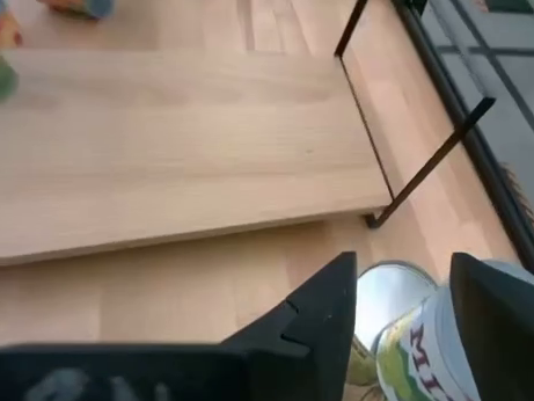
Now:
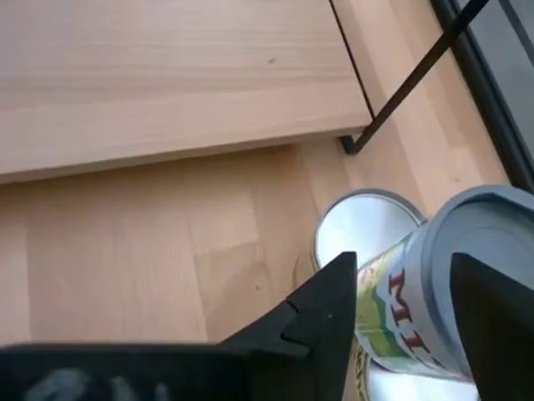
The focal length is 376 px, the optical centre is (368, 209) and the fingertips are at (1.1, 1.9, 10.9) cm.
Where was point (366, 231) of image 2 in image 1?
[390, 296]
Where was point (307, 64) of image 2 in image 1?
[337, 155]
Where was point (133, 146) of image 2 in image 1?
[194, 222]
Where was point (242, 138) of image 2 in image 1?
[280, 216]
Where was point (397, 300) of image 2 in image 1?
[418, 349]
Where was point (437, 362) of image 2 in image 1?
[451, 400]
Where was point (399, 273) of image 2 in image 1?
[418, 327]
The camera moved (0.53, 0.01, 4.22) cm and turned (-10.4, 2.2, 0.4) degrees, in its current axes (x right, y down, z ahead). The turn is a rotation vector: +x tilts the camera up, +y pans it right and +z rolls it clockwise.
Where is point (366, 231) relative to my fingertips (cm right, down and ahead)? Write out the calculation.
Match in image 1: (390, 296)
Lens distortion: small
Corrected for the turn = (390, 296) rotated by (10.4, -2.2, -0.4) degrees = (375, 226)
Parallax in x = 375 - 366 = 9 px, too small to triangulate
Depth by eye: about 20.8 cm
Right of the camera = (x - centre x) * depth / focal length = (366 - 368) * 20.8 / 376 = -0.1 cm
Down from the camera = (y - centre y) * depth / focal length = (231 - 209) * 20.8 / 376 = 1.2 cm
From the fingertips = (right, down, depth) - fingertips = (-0.1, 1.2, 20.8) - (1.1, 1.9, 10.9) = (-1.2, -0.7, 9.9) cm
Would the fingertips close on that exact spot? no
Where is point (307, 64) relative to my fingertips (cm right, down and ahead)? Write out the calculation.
Match in image 1: (337, 155)
Lens distortion: small, but the point shifts too little to triangulate reliably
Depth by eye: about 29.6 cm
Right of the camera = (x - centre x) * depth / focal length = (307 - 368) * 29.6 / 376 = -4.8 cm
Down from the camera = (y - centre y) * depth / focal length = (64 - 209) * 29.6 / 376 = -11.4 cm
From the fingertips = (right, down, depth) - fingertips = (-4.8, -11.4, 29.6) - (1.1, 1.9, 10.9) = (-5.9, -13.3, 18.7) cm
Would the fingertips close on that exact spot? no
